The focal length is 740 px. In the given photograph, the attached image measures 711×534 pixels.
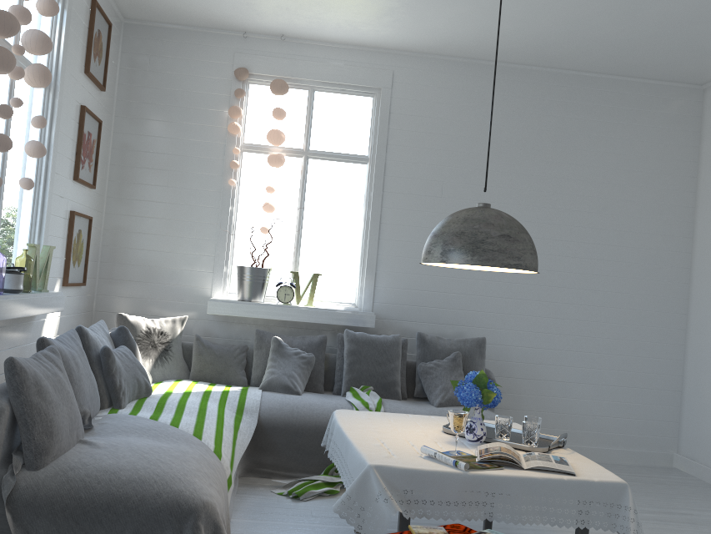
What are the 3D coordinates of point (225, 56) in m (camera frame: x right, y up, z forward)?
(-1.20, 1.94, 6.77)

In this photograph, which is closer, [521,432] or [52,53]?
[521,432]

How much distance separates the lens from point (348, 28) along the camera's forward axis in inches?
254

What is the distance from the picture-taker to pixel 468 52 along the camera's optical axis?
6824 millimetres

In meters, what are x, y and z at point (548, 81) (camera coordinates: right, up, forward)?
(1.84, 1.77, 7.09)

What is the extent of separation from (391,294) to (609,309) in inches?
83.1

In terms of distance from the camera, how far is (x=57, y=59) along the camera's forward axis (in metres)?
5.04

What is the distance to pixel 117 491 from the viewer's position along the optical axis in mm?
3194

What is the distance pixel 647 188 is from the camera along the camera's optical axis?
718 centimetres

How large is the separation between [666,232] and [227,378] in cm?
438

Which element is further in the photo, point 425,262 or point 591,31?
point 591,31

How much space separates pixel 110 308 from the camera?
6623 millimetres

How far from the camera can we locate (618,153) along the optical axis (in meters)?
7.15

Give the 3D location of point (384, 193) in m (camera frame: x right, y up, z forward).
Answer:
(0.27, 0.68, 6.91)

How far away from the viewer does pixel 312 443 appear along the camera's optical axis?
17.7 ft

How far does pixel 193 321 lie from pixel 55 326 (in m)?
1.43

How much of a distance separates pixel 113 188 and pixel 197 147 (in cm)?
84

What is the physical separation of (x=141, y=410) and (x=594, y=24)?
4.49 metres

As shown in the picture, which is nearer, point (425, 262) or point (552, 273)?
point (425, 262)

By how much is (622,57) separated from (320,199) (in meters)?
2.98

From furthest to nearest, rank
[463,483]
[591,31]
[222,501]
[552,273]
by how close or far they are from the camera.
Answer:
[552,273] → [591,31] → [222,501] → [463,483]

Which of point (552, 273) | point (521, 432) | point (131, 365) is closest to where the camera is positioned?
point (521, 432)

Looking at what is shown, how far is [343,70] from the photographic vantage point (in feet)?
22.5
